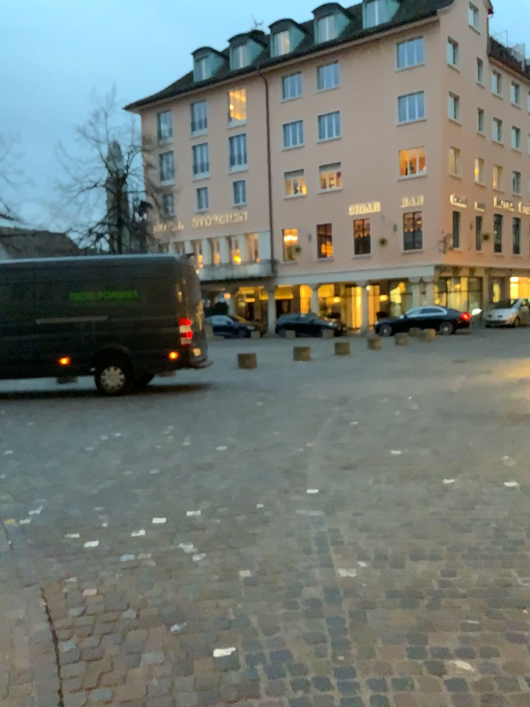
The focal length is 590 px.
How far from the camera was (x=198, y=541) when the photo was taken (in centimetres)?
375

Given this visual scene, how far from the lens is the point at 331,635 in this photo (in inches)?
100

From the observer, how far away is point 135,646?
100 inches

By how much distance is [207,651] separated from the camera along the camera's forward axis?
8.10 ft

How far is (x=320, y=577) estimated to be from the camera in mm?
3135

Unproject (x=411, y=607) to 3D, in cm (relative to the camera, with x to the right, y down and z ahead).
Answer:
(69, 122, 276)

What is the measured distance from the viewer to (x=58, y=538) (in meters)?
3.95

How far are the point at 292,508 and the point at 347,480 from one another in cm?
78

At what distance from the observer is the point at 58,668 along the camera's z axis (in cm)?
242

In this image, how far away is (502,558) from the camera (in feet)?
10.7

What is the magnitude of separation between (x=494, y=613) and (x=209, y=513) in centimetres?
214

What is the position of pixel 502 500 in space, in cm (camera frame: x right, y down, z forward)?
(170, 110, 423)

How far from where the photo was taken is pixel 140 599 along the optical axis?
9.75 ft

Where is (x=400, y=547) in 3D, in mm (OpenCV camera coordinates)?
(802, 1182, 3492)
